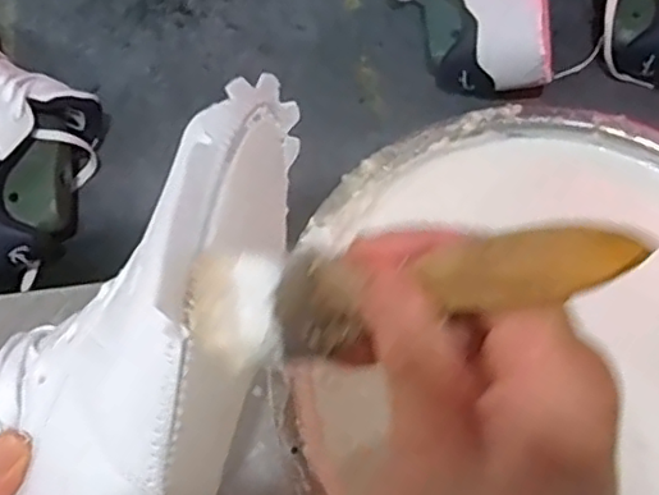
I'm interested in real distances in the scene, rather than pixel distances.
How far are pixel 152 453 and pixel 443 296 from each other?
0.407 ft

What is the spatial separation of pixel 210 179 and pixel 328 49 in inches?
16.86

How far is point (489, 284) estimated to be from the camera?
0.637 ft

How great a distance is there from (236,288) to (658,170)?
0.34 meters

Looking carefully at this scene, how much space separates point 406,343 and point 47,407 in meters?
0.16

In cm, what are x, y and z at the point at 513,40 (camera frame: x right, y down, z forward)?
(14.8, -16.7, 56.9)

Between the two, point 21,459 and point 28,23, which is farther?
point 28,23

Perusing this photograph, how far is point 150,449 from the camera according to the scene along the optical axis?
0.26 m

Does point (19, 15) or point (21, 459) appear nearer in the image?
point (21, 459)

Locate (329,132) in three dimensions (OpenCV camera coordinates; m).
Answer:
(0.001, -0.099, 0.613)

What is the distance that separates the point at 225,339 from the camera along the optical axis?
247 mm

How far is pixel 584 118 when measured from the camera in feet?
1.57

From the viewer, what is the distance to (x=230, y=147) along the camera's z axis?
10.83 inches

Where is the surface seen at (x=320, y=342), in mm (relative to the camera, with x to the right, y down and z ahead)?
(-3, 29, 229)

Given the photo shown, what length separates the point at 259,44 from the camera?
2.147ft

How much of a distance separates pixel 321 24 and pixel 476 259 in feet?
1.72

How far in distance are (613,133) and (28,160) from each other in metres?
0.43

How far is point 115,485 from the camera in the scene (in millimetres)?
264

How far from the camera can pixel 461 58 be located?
59.2 centimetres

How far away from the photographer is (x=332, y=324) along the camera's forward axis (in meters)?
0.23
